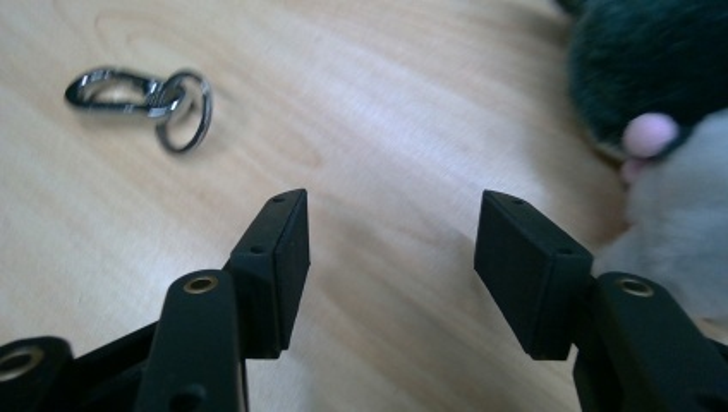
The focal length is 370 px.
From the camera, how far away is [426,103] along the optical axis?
0.432 ft

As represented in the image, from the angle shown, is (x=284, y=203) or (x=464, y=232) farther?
(x=464, y=232)

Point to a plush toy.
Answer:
[660, 146]

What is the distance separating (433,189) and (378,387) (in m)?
0.062

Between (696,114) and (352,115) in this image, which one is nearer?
(696,114)

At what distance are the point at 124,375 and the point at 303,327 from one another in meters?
0.056

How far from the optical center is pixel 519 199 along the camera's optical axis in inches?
3.54

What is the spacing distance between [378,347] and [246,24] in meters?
0.133

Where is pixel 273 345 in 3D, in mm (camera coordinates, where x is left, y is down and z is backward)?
(18, 28, -74)

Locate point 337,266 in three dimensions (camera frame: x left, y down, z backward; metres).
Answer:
(0.008, 0.019, -0.117)

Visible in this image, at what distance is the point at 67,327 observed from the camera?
0.119 metres

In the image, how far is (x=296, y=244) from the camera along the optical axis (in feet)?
0.278

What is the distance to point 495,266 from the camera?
8.7 centimetres

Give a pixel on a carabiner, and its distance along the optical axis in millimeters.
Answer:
[141, 98], 145 millimeters

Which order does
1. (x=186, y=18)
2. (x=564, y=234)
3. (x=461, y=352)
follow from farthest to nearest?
(x=186, y=18) > (x=461, y=352) > (x=564, y=234)

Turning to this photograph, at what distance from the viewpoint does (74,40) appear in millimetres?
158

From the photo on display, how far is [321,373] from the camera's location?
108 mm

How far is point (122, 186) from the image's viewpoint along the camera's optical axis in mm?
134

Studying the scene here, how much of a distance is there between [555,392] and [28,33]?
24.3 cm
